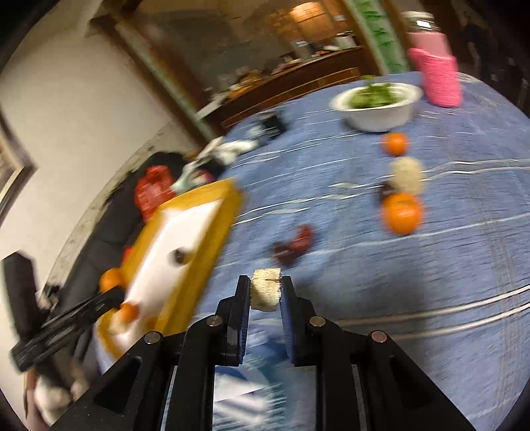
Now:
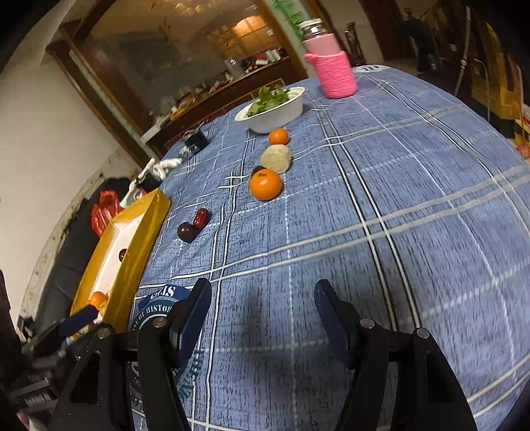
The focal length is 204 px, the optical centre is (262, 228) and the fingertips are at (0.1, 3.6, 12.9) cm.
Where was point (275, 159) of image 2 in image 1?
[411, 179]
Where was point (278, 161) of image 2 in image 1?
[412, 182]
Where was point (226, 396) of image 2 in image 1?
out of view
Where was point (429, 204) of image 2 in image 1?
out of view
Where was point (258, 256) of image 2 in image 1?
[401, 319]
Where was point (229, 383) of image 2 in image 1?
out of view
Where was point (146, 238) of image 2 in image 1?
[212, 243]
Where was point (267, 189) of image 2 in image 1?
[408, 222]
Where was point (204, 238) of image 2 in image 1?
[309, 271]
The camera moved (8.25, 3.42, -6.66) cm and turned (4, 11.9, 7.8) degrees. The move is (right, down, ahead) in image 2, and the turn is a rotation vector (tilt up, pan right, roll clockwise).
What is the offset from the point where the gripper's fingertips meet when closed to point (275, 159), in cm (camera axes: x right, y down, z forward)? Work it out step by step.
Same point in image 1: (411, 179)
Lens distortion: too large to triangulate
Depth ≈ 24.1 cm
Right of the camera ≈ 1.6 cm
Down from the camera ≈ -8.5 cm
Offset = (right, down, depth) - fingertips = (1.6, -8.5, 24.1) - (0.1, 3.6, 12.9) = (1.5, -12.1, 11.2) cm
If I closed now, would that point be between the fingertips? no
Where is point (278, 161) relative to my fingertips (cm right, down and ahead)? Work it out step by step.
Same point in image 1: (412, 182)
Lens distortion: too large to triangulate
Depth ≈ 24.2 cm
Right of the camera ≈ 2.0 cm
Down from the camera ≈ -8.3 cm
Offset = (right, down, depth) - fingertips = (2.0, -8.3, 24.2) - (0.1, 3.6, 12.9) = (1.9, -11.9, 11.3) cm
If I closed now, would that point be between the fingertips? no
